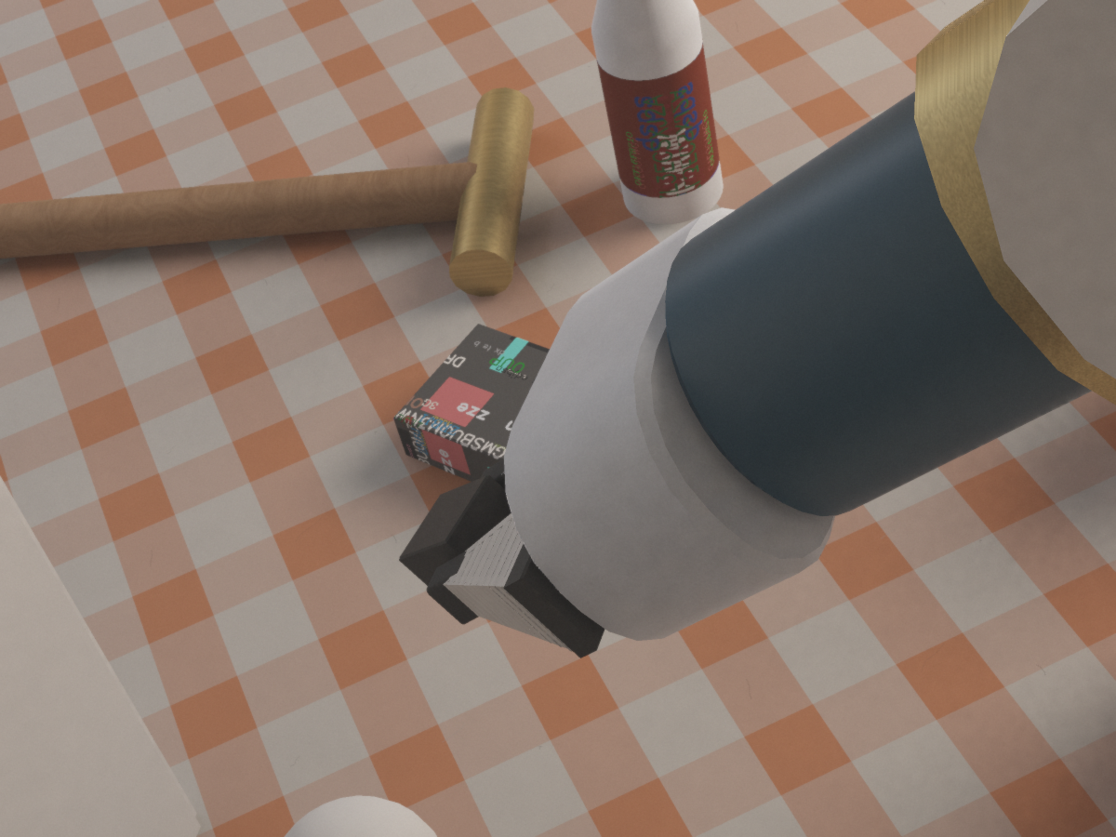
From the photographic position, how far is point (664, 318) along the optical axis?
1.235 ft

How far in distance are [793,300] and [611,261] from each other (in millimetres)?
453

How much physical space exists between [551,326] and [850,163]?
43.4cm

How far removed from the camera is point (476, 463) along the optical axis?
2.331 feet

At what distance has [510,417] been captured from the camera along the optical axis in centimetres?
71.2

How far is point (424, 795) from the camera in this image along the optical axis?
0.629 metres

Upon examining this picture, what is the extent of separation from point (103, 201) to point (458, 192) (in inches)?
6.49

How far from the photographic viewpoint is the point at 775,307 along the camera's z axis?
35.0 centimetres

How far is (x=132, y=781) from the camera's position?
0.590m

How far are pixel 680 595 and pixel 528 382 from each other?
35.4 centimetres

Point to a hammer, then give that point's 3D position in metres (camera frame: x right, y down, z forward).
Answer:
[316, 205], at (-0.106, -0.094, 0.826)

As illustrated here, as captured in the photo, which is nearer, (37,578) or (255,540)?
(37,578)

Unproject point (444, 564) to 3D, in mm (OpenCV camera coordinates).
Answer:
(-27, 34, 436)

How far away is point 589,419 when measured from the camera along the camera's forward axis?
37.0 cm

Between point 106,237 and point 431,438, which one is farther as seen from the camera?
point 106,237

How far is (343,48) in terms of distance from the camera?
0.943 meters

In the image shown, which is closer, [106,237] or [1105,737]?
[1105,737]

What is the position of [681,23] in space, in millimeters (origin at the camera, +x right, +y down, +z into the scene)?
(49, -157, 744)
